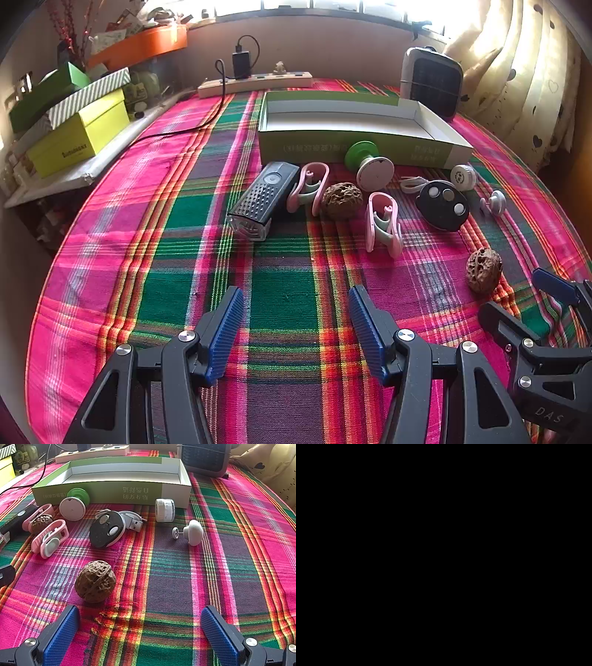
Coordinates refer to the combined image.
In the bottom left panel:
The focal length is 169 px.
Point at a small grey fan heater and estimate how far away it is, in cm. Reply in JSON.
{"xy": [205, 447], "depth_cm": 26.9}
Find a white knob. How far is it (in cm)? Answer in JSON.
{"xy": [194, 532], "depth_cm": 15.1}
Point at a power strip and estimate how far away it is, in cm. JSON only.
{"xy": [92, 452], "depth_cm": 43.8}
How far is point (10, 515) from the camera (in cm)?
22.9
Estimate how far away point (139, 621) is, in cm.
11.4
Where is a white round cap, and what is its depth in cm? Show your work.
Location: (165, 510)
Edges: (155, 510), (175, 510)
Size in the image = 175 - 155 = 20 px
True size ~ 2.2 cm
Depth = focal length * true size / size in the image = 169 * 2.2 / 20 = 18.6 cm
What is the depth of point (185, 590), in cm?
13.1
